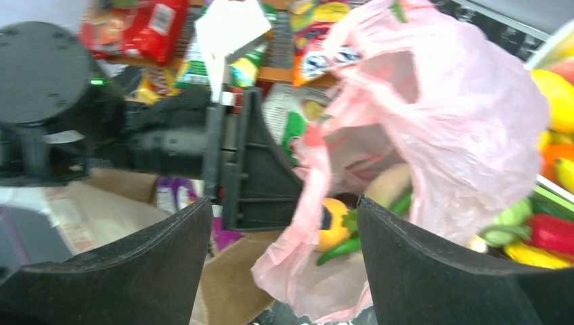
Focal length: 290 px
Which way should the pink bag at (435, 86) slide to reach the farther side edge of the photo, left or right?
left

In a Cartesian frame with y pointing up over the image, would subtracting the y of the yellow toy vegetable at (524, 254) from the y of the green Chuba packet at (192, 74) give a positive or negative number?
positive

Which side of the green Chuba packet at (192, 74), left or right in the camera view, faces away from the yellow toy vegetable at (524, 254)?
left

